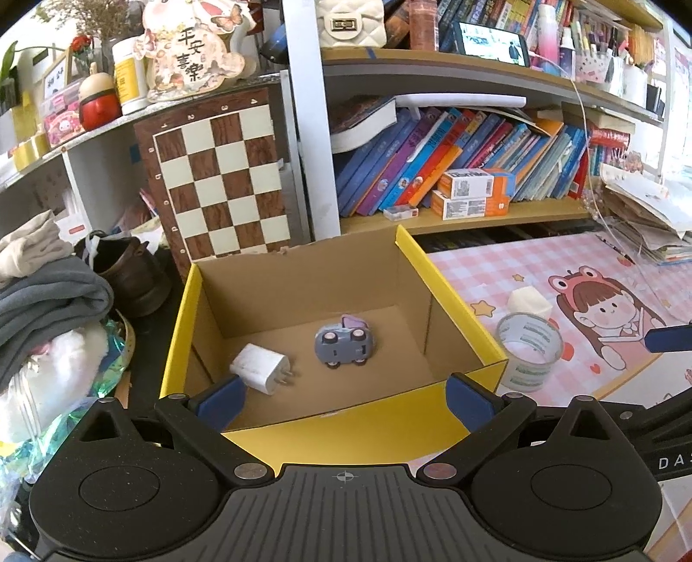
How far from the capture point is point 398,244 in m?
0.357

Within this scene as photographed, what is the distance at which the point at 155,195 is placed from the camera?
0.293m

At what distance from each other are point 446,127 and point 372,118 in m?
0.156

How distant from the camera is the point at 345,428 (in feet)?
0.629

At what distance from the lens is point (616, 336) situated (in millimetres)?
336

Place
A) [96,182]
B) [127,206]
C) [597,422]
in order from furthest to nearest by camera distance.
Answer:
[127,206]
[96,182]
[597,422]

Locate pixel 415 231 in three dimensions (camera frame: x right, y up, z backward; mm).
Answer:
(116, 113, -527)

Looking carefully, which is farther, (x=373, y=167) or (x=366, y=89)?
(x=366, y=89)

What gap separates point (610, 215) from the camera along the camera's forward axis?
1.875ft

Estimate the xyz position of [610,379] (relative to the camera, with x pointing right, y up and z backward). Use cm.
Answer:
(32.2, -9.8, -28.7)

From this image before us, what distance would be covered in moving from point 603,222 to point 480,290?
44.7 centimetres

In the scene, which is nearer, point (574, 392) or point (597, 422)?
point (597, 422)

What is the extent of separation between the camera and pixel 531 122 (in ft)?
1.651

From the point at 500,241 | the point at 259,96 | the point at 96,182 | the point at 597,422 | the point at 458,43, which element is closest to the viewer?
the point at 597,422

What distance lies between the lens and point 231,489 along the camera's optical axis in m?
0.054

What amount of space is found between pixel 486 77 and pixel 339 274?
0.496 meters

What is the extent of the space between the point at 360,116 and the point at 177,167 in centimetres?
27.8

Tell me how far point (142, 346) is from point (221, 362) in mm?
109

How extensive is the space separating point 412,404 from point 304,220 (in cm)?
40.4

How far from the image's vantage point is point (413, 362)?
0.348 m

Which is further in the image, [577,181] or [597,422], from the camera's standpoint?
[577,181]

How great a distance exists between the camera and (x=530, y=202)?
605mm

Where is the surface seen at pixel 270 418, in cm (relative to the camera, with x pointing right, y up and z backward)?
(-7.7, -11.9, -30.2)
